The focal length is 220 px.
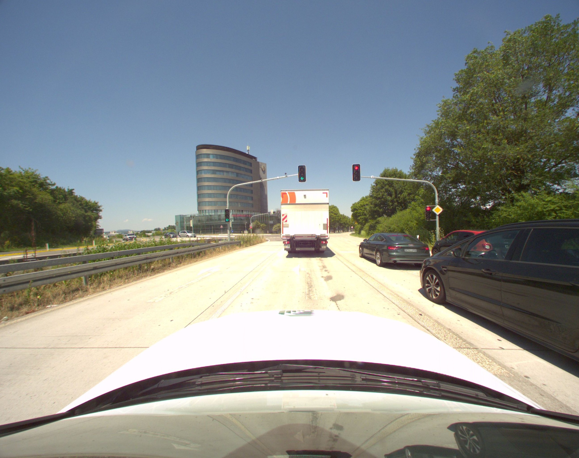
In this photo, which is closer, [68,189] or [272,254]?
[272,254]

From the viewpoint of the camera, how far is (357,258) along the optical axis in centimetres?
1132

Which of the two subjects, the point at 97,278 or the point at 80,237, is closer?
the point at 97,278

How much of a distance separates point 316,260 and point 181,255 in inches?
256

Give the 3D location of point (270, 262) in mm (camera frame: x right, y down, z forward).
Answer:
(-1091, 1607, 10062)

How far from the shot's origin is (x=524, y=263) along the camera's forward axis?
9.19 feet

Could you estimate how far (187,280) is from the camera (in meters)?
6.79

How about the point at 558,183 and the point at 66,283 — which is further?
the point at 558,183

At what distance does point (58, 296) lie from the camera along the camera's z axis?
5.08m

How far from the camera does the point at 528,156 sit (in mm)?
12295

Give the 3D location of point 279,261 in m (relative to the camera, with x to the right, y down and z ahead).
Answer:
(-0.68, 1.62, 10.63)

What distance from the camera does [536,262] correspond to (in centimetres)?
262

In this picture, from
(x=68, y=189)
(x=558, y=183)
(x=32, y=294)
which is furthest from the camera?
(x=68, y=189)

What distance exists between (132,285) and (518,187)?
2358 centimetres

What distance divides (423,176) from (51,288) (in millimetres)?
24564

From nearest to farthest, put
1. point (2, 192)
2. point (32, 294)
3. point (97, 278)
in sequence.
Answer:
point (32, 294) < point (97, 278) < point (2, 192)

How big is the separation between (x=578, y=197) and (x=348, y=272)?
1214cm

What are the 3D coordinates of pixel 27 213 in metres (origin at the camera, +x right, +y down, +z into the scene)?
(-32.05, -1.73, 26.08)

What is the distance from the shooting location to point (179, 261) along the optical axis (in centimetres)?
1037

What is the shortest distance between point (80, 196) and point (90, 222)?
929 centimetres

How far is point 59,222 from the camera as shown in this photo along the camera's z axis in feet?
101

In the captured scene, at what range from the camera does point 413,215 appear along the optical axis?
89.8ft

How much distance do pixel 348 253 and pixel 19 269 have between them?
42.3 feet
